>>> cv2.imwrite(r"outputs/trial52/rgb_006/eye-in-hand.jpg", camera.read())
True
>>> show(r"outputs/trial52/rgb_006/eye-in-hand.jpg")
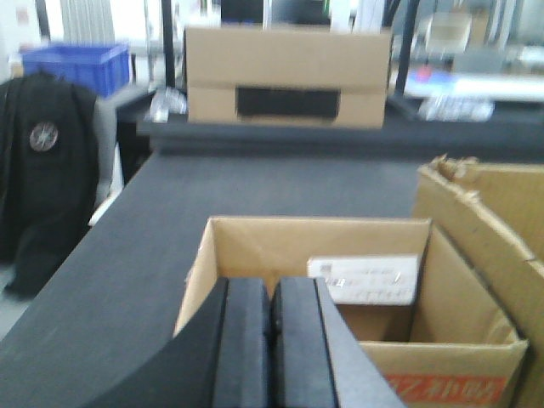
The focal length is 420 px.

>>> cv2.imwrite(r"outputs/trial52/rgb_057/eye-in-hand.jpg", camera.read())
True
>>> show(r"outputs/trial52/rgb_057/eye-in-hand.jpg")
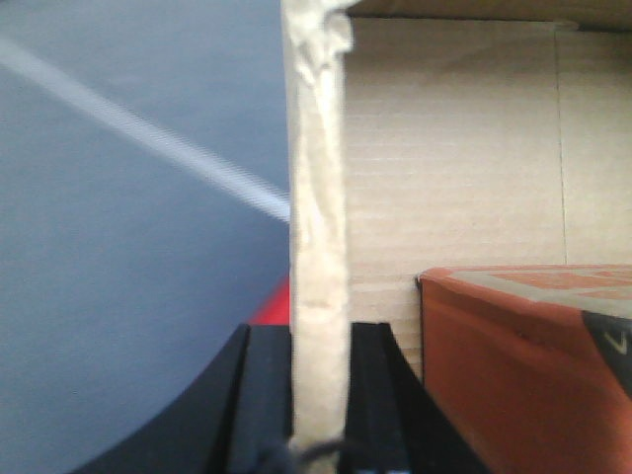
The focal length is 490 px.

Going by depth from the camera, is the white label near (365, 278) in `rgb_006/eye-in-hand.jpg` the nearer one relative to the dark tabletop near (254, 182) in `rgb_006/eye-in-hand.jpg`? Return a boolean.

True

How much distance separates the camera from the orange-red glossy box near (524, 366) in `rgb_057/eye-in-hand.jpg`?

Around 15.7 centimeters

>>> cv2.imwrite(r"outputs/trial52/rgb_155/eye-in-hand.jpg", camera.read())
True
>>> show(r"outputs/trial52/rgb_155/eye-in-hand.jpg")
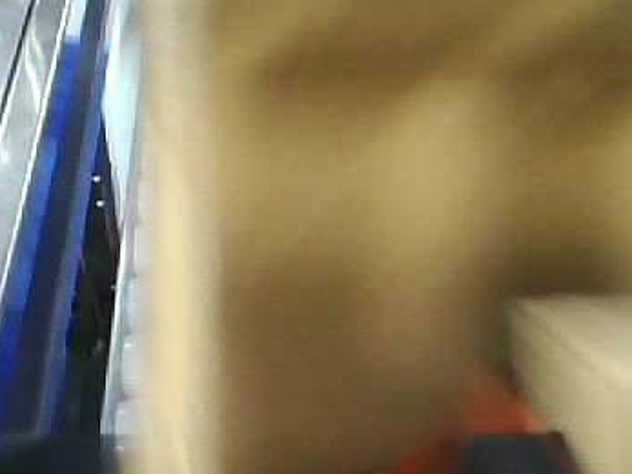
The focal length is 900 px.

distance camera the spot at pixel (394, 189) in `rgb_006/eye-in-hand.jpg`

Around 82.2 centimeters

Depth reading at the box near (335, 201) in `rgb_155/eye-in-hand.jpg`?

Around 39.5 centimeters

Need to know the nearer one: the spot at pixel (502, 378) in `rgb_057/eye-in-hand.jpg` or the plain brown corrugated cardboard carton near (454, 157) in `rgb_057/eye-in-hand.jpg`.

The spot at pixel (502, 378) in `rgb_057/eye-in-hand.jpg`

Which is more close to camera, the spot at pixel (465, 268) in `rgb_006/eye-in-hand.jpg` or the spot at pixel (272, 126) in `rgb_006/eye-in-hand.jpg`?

The spot at pixel (465, 268) in `rgb_006/eye-in-hand.jpg`

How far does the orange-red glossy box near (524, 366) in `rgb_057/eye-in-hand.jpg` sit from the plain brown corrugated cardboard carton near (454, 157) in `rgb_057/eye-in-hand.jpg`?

Around 14.0 centimeters

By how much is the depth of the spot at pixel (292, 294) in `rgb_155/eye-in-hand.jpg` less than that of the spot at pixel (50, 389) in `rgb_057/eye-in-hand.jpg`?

12.1 centimeters

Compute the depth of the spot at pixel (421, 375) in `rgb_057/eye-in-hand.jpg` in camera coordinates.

Around 25.1 centimeters

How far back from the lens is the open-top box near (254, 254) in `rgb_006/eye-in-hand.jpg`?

Around 36.8 centimeters

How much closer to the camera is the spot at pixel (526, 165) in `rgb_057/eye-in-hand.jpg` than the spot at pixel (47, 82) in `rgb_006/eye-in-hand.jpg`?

92.5 centimeters

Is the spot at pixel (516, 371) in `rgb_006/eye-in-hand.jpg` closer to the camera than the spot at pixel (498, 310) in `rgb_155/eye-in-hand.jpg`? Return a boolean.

True

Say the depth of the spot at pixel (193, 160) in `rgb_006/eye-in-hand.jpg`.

Around 94.4 centimeters

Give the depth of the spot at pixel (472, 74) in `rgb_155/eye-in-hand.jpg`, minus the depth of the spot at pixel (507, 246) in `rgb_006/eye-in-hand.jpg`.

14.0 centimeters

